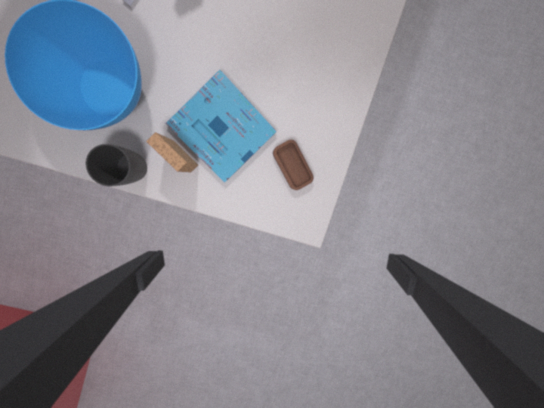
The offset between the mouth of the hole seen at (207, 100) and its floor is 0.2 inches.
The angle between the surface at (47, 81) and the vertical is 26 deg.
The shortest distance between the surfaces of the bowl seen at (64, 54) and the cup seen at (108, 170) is 0.8 inches.
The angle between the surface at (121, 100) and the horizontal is 0 deg.
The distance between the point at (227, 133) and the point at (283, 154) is 4.2 inches.
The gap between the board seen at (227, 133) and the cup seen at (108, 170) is 2.7 inches.
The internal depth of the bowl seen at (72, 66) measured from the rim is 3.1 inches.
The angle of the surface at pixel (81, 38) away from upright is 28 deg.
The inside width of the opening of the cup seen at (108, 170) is 2.2 inches.
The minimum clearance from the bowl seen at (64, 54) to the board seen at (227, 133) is 1.8 inches.
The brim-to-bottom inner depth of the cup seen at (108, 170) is 2.7 inches.
